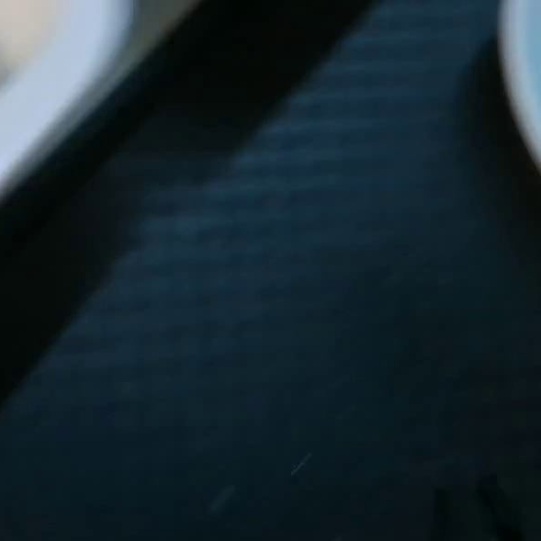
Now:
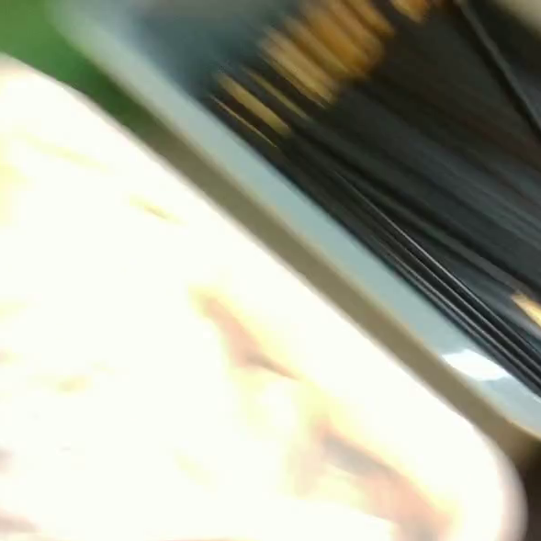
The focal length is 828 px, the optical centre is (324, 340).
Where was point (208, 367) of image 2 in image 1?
out of view
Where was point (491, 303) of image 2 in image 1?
out of view
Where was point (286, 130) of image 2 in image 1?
out of view
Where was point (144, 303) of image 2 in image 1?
out of view
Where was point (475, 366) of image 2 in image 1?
out of view
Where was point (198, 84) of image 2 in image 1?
out of view
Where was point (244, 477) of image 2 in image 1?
out of view
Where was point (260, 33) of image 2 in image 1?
out of view
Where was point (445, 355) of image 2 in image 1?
out of view
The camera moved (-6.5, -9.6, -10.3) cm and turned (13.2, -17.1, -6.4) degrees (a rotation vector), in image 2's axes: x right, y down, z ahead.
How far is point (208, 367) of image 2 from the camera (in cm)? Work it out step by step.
Same point in image 1: out of view, so can't triangulate
Depth by eye ≈ 39.7 cm
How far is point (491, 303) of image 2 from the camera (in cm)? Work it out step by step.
Same point in image 1: out of view, so can't triangulate
Depth by eye ≈ 44.1 cm
